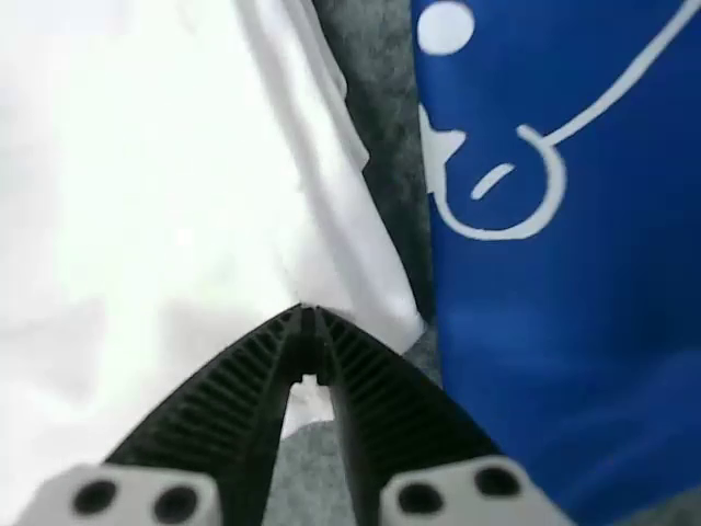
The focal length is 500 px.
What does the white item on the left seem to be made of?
Soft fabric

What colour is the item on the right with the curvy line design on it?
It is deep blue with white markings.

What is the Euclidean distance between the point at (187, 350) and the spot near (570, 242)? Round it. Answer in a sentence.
Measured point to point, the point at (187, 350) and the spot near (570, 242) are 11 centimeters apart.

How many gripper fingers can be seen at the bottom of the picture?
There are two gripper fingers.

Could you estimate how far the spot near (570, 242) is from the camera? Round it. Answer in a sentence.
The range from the camera to the spot near (570, 242) is 12 centimeters.

